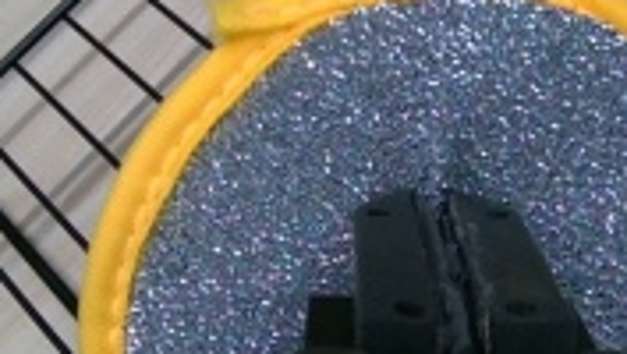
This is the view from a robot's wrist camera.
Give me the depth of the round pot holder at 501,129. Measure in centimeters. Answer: 11.6
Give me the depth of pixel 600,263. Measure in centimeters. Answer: 10.9
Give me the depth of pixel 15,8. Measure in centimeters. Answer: 26.2
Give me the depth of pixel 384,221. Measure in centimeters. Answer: 10.3
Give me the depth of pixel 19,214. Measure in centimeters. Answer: 22.6
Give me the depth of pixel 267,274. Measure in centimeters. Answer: 11.6
